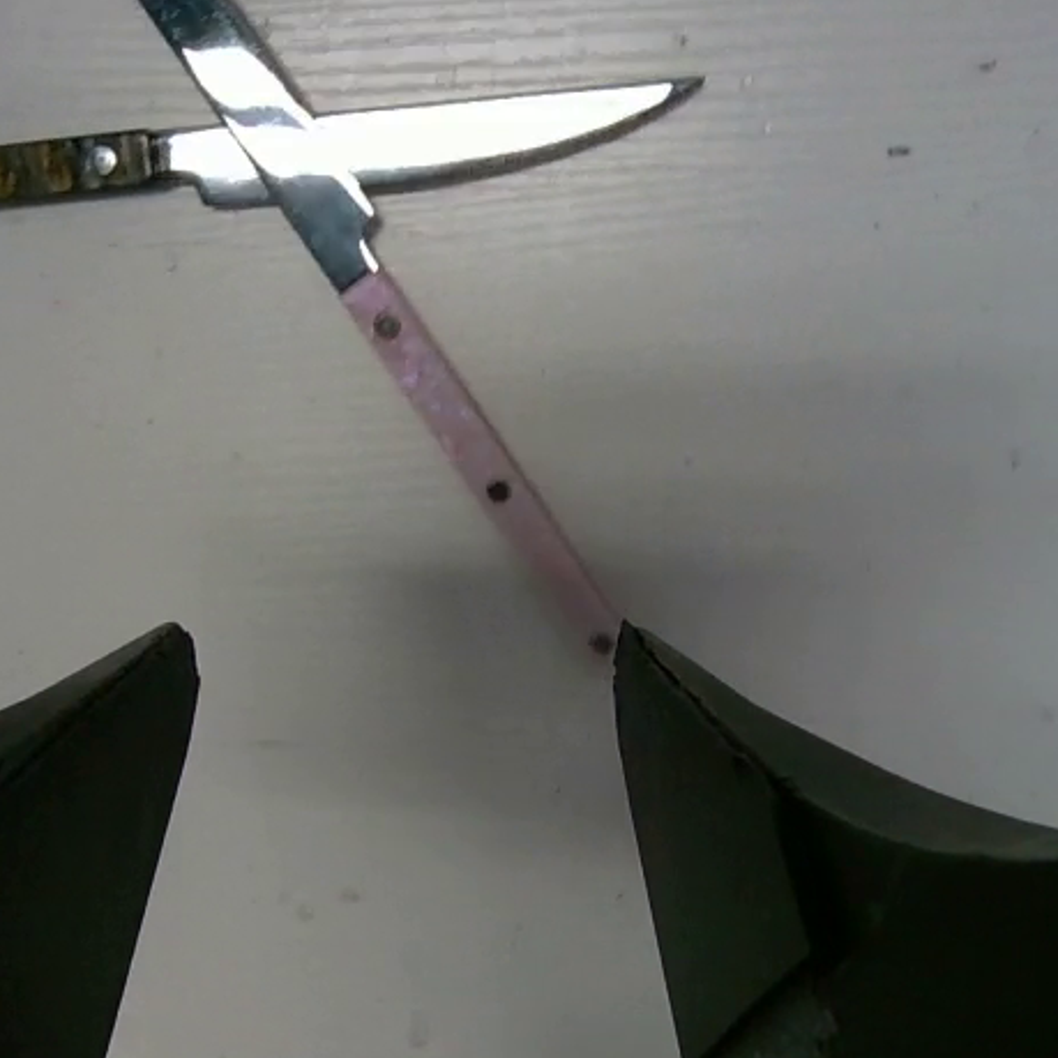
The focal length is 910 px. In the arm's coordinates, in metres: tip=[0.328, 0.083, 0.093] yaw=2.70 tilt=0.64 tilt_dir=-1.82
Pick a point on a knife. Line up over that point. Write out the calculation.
Knife: at (427, 144)
Spot straight below the gripper: (462, 534)
Gap right in the image ≈ -0.008 m
Gap up in the image ≈ 0.090 m
Image right, in the arm's axes = (cos(yaw), sin(yaw)) = (cos(2.70), sin(2.70)) = (-0.904, 0.427)
Image up, in the arm's axes = (-sin(yaw), cos(yaw)) = (-0.427, -0.904)
Move = gap right × image right + gap up × image up = -0.008 × (-0.904, 0.427) + 0.090 × (-0.427, -0.904) = (-0.031, -0.085) m
New position = tip + move = (0.328, 0.083) + (-0.031, -0.085) = (0.297, -0.002) m
Distance to move = √((-0.031)² + (-0.085)²) = 0.090 m
Already lined up (within 0.02 m)? 0.090 ≥ 0.02, so no
